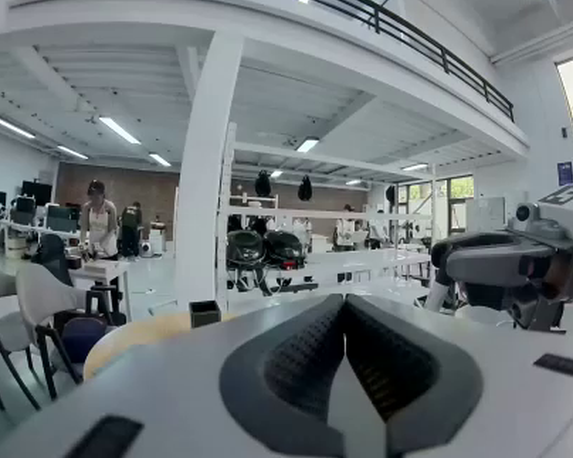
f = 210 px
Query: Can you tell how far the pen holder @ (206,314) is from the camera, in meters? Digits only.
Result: 0.665
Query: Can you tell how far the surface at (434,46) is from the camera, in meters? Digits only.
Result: 1.838
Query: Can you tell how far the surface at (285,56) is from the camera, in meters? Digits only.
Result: 1.359
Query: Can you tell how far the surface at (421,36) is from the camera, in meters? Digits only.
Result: 1.760
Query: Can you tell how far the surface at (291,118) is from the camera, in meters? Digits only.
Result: 3.064
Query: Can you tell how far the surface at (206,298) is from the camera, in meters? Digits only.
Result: 1.362
